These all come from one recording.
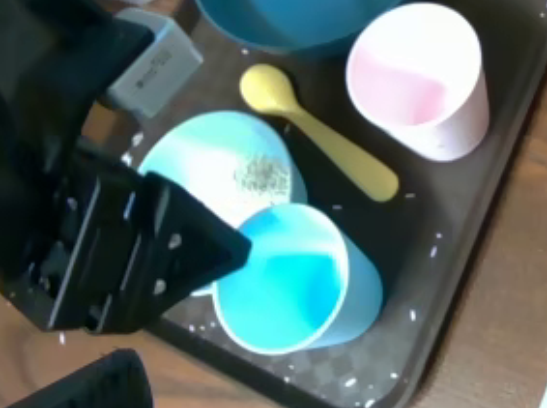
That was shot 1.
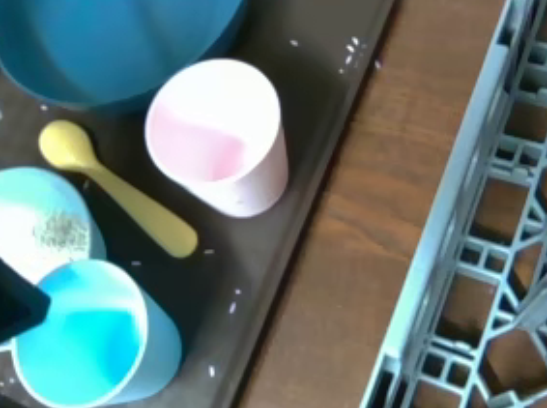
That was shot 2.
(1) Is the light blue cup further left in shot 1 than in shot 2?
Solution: no
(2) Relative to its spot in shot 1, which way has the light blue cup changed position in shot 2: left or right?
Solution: left
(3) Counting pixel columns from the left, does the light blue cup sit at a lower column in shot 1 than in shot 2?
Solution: no
